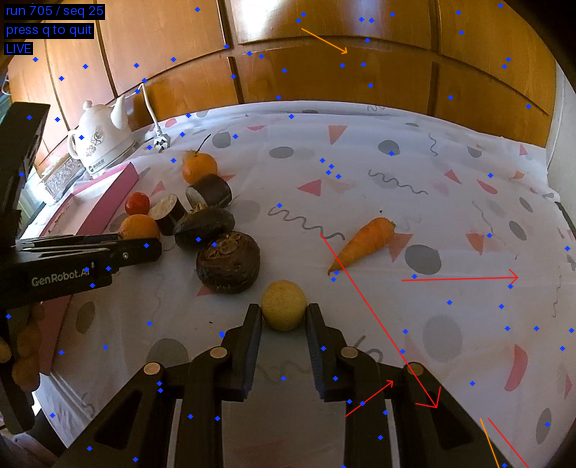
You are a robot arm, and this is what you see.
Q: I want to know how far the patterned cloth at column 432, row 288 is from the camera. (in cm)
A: 12.2 cm
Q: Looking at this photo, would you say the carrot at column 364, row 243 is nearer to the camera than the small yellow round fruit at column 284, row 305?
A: Nope
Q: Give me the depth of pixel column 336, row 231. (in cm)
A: 16.4 cm
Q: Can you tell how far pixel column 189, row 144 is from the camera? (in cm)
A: 30.1 cm
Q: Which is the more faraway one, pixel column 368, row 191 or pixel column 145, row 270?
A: Pixel column 368, row 191
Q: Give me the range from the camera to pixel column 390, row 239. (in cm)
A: 15.3 cm
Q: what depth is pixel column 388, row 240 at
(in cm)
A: 14.0 cm
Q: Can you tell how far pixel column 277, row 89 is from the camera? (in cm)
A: 34.7 cm
